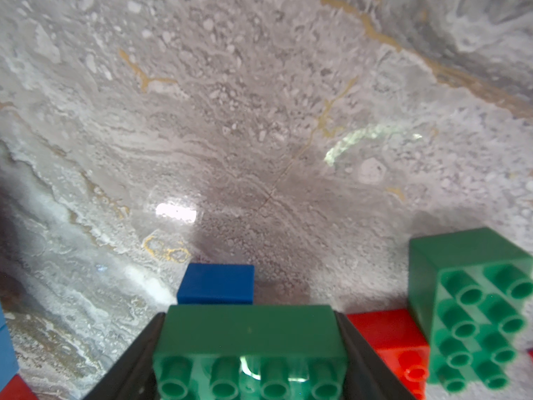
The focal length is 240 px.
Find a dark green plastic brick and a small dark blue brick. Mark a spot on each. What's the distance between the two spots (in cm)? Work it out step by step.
Dark green plastic brick: at (251, 349), depth ~ 7.6 cm
Small dark blue brick: at (215, 283), depth ~ 10.2 cm
Offset in the image plane ~ 1.8 cm
Depth offset = 10.2 - 7.6 = 2.6 cm
Distance = sqrt(offset in the image plane**2 + depth offset**2) = sqrt(1.8**2 + 2.6**2) = 3.2 cm
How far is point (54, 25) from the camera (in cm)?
7.9
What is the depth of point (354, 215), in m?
0.100
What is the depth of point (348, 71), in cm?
8.0
